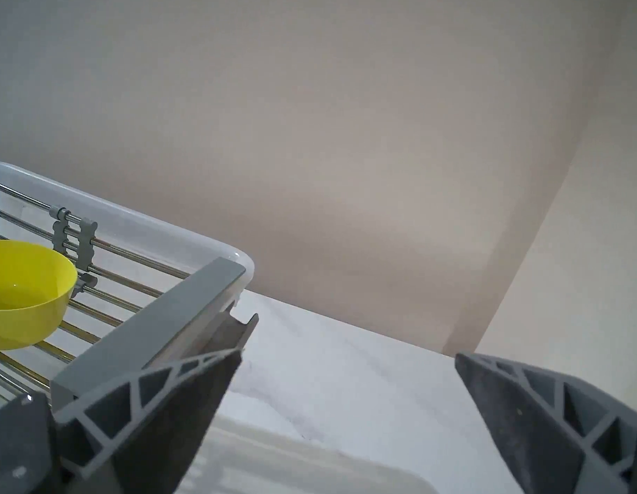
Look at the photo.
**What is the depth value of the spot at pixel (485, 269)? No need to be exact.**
Roughly 106 cm.

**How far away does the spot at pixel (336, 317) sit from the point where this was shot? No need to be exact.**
Roughly 114 cm.

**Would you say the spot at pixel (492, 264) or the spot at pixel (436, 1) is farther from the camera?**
The spot at pixel (492, 264).

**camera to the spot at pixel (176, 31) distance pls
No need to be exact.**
Roughly 91 cm.

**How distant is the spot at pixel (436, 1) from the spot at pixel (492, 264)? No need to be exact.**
Roughly 81 cm.

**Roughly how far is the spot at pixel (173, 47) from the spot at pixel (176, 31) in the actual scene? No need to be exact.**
Roughly 4 cm.

